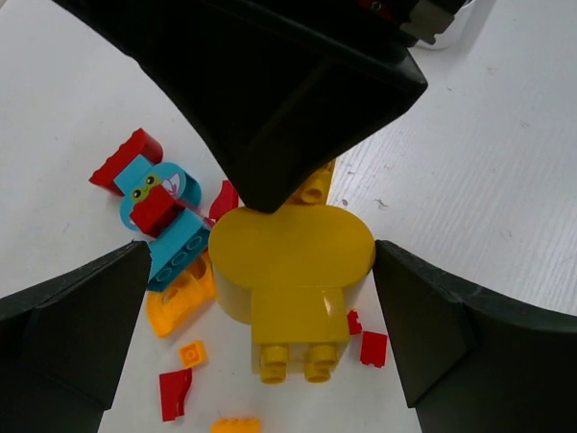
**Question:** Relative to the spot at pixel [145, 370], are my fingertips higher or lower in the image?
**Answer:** higher

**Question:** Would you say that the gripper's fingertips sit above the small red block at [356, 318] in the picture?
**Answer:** yes

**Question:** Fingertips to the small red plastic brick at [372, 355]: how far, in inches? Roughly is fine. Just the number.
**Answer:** 6

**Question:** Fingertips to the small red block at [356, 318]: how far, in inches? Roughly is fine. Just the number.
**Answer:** 6

